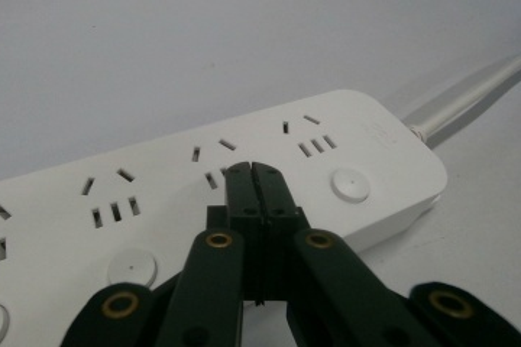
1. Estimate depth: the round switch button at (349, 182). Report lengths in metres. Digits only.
0.120
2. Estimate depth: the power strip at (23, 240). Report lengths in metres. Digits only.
0.100
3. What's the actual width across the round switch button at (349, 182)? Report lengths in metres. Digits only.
0.015
